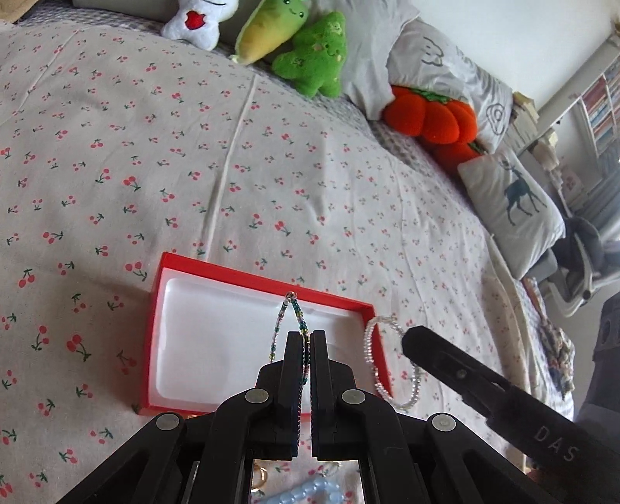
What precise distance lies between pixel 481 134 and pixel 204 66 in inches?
40.32

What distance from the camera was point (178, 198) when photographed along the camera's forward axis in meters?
0.243

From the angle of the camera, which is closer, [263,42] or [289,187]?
[289,187]

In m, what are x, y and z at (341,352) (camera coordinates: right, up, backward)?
(0.026, -0.077, -0.229)

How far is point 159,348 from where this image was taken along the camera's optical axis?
14.1 centimetres

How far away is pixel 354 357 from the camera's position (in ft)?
0.755

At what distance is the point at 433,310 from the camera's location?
394 mm

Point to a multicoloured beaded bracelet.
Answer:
[281, 321]

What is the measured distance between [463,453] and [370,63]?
2.537 feet

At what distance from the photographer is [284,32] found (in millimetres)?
430

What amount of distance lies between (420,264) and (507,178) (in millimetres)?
571

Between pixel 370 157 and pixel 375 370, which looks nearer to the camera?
pixel 375 370

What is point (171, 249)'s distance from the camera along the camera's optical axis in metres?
0.215

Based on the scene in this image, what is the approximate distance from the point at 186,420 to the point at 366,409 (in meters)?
0.054

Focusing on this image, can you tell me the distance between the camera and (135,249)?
19.6 cm

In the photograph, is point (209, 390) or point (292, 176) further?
point (292, 176)

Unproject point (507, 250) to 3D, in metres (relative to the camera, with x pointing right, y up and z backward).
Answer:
(0.580, 0.032, -0.694)

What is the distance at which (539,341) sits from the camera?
51.3 cm
